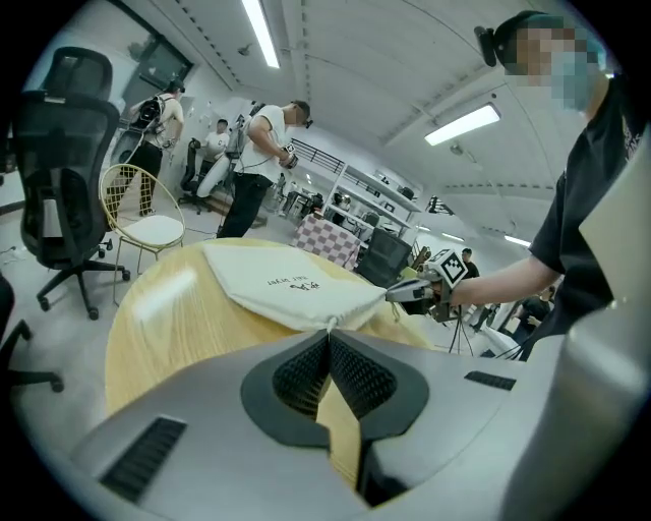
### how far is it the surface at (457, 256) to the surface at (211, 289)
Report lengths in inches. Roughly is fine. Digits only.
18

### Can you tell if the surface at (411, 127) is closer to the camera than the surface at (457, 256)? Answer yes or no.
No.

### The surface at (467, 290) is how far from the camera, in inches? Roughly is fine. Digits only.
11

### Which one is farther, camera-wise: the surface at (363, 124) or the surface at (382, 245)?
surface at (363, 124)

### What distance separates the surface at (211, 289) from the camera, in inches? Roughly is fine. Digits only.
7

### Looking at this photo, what's the depth of the surface at (197, 314), in inches? Roughly is fine. Digits only.
6

### What is the distance between the surface at (411, 127) and the surface at (382, 245), measured point to point, in inches? Roughly is fine. Digits only.
90

